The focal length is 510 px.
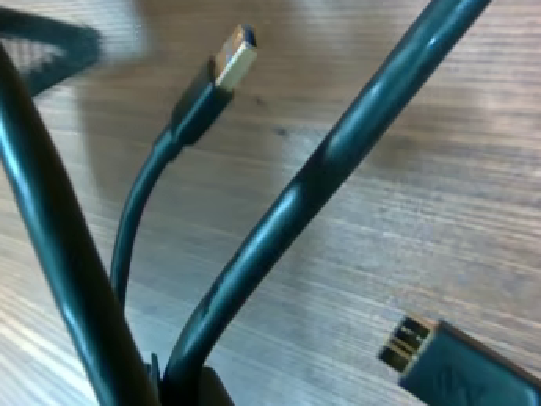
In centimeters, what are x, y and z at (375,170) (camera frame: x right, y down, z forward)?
(3.3, -1.1, 17.7)

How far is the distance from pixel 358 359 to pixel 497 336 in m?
0.043

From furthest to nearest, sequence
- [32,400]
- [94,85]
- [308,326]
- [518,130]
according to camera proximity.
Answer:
[32,400] > [94,85] > [308,326] > [518,130]

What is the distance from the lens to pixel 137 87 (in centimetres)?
22.8

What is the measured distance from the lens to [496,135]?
0.161 meters

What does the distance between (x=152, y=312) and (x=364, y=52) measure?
138 millimetres

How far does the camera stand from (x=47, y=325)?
0.261 meters

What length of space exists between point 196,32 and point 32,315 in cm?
17.9

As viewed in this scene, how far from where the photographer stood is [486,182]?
16.2 centimetres

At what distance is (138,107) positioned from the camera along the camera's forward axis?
22.8 cm

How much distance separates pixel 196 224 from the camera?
0.697ft

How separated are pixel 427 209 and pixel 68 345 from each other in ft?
0.618

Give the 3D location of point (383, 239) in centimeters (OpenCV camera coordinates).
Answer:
(3.6, 1.2, 17.6)

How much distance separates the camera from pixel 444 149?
0.167 meters

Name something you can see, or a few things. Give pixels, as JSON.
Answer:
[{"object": "flat plug", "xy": [450, 370]}, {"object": "gold-tipped plug", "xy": [228, 52]}]

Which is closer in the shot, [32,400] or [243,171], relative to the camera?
[243,171]

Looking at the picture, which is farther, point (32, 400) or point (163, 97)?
point (32, 400)

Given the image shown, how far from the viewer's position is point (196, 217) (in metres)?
0.212
